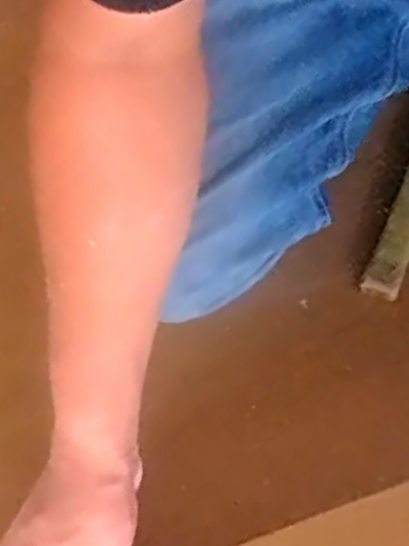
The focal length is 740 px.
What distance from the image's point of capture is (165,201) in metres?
0.438

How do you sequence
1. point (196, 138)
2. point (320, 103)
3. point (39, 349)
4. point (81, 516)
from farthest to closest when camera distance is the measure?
point (39, 349) → point (320, 103) → point (196, 138) → point (81, 516)

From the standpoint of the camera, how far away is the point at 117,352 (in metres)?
0.426

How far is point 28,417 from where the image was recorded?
56.5cm

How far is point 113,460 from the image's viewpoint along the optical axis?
41.6cm

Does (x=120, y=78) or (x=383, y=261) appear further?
(x=383, y=261)

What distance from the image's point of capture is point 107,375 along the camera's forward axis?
42.2 cm

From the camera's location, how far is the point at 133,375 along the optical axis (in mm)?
430

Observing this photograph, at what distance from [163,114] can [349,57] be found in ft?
0.502

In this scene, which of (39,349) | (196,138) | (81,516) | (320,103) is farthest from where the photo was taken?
(39,349)

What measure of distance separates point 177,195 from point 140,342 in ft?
0.295

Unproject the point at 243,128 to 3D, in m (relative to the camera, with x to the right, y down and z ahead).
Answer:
(0.025, -0.095, 0.489)

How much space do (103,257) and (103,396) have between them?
79mm

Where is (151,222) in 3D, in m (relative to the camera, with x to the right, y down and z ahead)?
(-0.031, -0.030, 0.434)

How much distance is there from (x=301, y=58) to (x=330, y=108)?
0.040 meters

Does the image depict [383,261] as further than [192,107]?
Yes

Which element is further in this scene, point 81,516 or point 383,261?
point 383,261

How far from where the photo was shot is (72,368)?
419mm

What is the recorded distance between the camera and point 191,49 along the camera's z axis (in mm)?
431

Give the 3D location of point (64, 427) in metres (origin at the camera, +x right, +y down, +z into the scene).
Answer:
(-0.079, 0.087, 0.418)

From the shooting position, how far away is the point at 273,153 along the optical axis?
493 millimetres

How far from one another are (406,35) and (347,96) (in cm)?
6.0

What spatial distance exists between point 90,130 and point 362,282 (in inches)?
11.03
